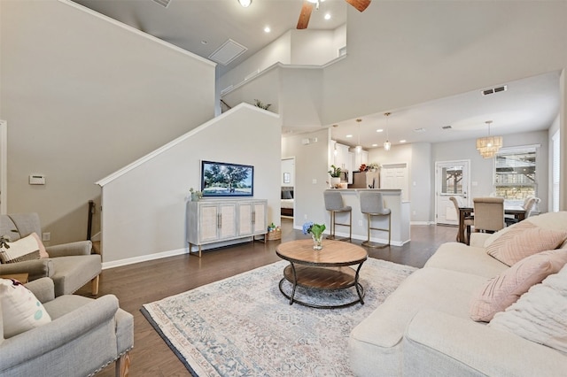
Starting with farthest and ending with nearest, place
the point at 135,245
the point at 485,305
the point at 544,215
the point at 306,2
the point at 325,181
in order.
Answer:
the point at 325,181 > the point at 135,245 > the point at 306,2 > the point at 544,215 > the point at 485,305

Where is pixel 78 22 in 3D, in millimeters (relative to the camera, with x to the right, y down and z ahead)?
(-3591, -2908, 4082)

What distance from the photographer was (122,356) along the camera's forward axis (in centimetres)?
132

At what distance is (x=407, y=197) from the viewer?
8.26 m

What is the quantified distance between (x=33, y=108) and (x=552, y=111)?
9.62 metres

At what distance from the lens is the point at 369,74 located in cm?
505

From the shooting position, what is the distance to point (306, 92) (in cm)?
594

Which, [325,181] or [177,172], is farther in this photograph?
[325,181]

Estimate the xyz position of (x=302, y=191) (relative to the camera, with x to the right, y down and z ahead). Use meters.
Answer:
(0.54, 0.09, 6.61)

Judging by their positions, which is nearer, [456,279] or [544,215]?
[456,279]

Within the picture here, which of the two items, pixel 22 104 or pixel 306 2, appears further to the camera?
pixel 22 104

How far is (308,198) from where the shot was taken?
21.2ft

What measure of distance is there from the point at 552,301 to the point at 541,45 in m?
4.30

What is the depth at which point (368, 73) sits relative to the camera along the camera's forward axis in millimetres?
5066

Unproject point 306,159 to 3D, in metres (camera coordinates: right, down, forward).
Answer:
(0.66, -0.81, 6.58)

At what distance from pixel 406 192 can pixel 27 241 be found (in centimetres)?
907

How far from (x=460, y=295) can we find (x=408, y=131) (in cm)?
609

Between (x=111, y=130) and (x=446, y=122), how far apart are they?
7.42m

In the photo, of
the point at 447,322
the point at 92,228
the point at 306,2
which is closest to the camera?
the point at 447,322

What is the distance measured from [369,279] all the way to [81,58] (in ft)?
19.4

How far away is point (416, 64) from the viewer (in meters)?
4.43

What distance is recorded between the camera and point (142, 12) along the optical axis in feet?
18.8

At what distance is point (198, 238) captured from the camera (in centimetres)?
392
